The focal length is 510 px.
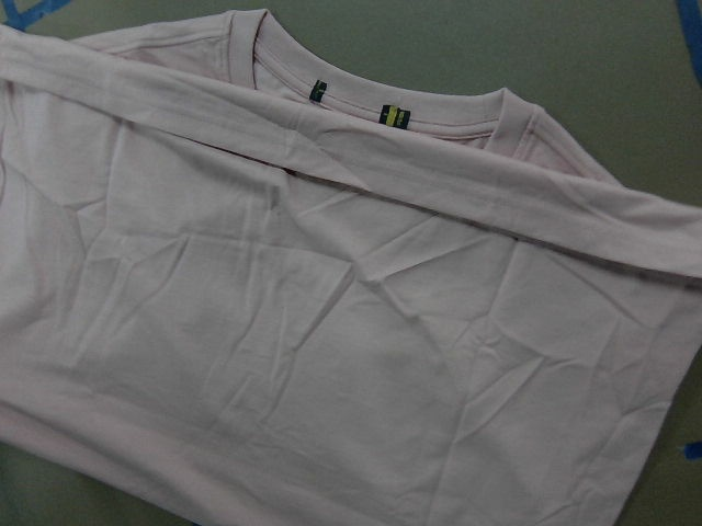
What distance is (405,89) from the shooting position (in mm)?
302

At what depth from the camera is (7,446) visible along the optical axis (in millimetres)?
410

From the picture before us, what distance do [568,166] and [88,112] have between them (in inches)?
12.32

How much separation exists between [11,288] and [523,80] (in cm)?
38.8

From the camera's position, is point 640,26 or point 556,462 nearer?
point 640,26

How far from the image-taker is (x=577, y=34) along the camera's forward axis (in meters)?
0.277

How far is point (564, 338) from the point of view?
0.987 feet

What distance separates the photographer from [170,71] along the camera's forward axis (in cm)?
32.9

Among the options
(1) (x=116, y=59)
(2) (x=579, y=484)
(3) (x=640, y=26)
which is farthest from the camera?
(1) (x=116, y=59)

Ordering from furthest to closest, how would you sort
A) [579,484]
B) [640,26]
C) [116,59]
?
[116,59], [579,484], [640,26]

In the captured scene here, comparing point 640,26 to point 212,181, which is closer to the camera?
point 640,26

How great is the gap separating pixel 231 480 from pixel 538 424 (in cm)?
21.5

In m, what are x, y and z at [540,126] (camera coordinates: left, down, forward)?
(-0.107, -0.077, 0.288)

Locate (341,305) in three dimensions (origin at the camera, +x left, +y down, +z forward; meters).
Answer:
(0.007, 0.028, 0.328)

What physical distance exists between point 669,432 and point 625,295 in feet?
0.279

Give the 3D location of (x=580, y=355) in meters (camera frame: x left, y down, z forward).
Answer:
(-0.135, 0.056, 0.300)

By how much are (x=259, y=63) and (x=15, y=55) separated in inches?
7.21

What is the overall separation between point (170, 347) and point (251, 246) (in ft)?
0.324

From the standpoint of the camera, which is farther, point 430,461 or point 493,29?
point 430,461

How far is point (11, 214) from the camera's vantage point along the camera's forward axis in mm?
374

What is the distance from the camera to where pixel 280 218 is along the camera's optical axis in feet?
1.069

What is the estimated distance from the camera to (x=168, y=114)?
334 mm

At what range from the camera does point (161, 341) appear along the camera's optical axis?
36.1 centimetres
